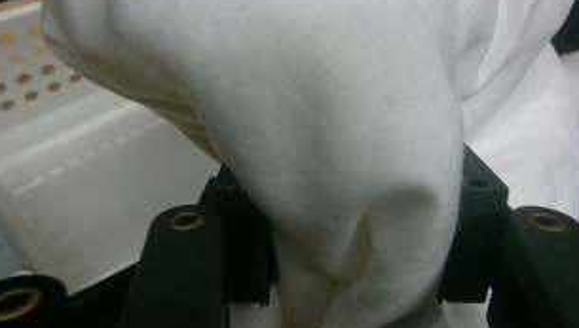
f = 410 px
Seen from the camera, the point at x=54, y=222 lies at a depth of 25.6 centimetres.
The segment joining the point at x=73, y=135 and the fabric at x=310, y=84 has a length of 27.5 centimetres.
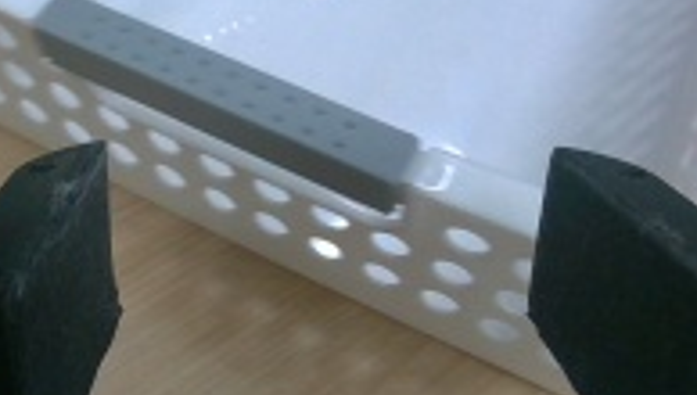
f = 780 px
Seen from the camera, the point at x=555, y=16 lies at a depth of 28.0 centimetres.
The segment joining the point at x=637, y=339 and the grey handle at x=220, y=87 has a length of 8.9 centimetres.
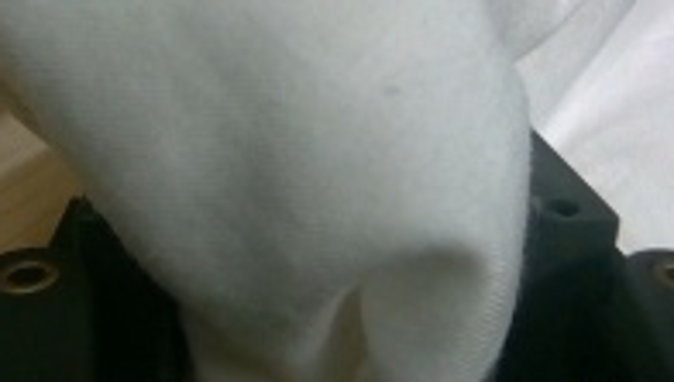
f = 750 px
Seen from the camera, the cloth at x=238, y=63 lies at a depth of 6.2 centimetres.
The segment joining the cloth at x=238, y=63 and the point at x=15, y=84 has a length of 2.1 centimetres.
